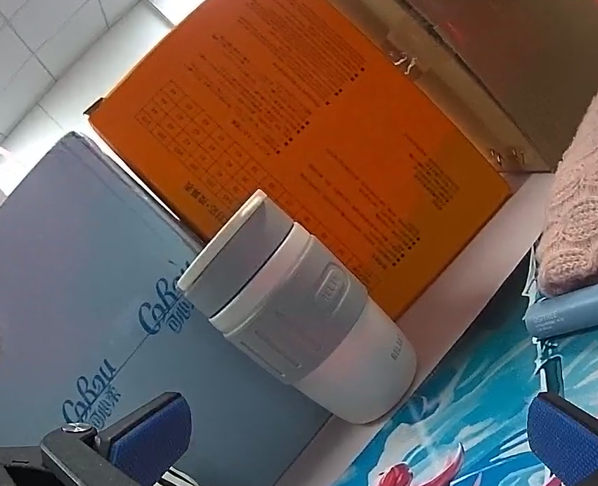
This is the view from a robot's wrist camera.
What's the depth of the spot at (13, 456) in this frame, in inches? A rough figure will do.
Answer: About 3 inches.
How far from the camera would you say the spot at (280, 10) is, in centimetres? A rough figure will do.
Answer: About 38 centimetres.
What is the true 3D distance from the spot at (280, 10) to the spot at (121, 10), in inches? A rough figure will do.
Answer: About 154 inches.
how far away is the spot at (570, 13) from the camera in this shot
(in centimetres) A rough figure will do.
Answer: About 34 centimetres.
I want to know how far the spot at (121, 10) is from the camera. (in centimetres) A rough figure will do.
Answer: About 365 centimetres.
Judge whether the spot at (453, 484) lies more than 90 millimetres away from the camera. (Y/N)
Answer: Y.
